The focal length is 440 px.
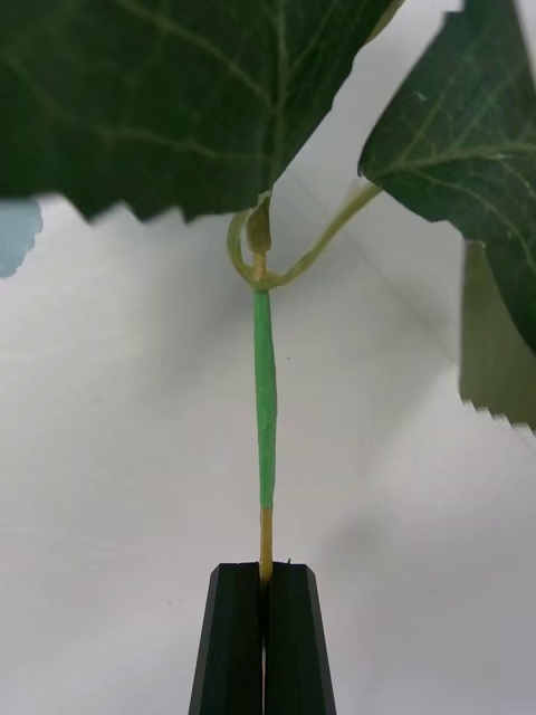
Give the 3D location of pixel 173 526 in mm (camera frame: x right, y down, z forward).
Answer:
(-33, 62, 159)

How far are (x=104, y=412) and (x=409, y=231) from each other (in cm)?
12.8

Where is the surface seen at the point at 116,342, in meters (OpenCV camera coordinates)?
(-0.055, -0.006, 0.160)

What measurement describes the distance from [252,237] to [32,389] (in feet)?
0.325

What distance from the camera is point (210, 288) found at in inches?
6.24

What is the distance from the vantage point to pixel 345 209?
15.6 centimetres

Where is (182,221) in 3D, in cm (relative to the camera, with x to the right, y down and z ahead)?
(-3.0, -4.9, 15.8)

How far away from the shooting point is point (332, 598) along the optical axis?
0.155 metres

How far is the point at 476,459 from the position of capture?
6.00 inches

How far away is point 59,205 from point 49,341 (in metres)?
0.051

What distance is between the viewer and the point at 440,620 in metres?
0.153

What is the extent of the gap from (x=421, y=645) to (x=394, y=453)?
0.226 feet

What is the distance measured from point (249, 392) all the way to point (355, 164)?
0.090 metres

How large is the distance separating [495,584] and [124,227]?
184mm

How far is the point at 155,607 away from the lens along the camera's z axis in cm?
15.9

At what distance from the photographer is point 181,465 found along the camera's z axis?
0.521ft

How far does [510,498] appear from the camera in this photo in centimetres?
15.2

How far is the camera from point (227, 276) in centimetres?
15.8
